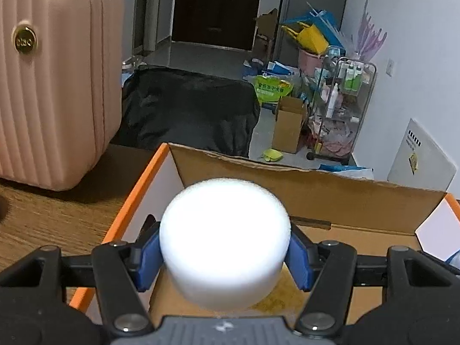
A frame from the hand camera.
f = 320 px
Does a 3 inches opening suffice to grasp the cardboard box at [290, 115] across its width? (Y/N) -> N
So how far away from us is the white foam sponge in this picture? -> Approx. 4.8 inches
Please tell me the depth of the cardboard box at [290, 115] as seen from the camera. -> Approx. 76.4 inches
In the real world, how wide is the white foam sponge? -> Approx. 2.0 inches
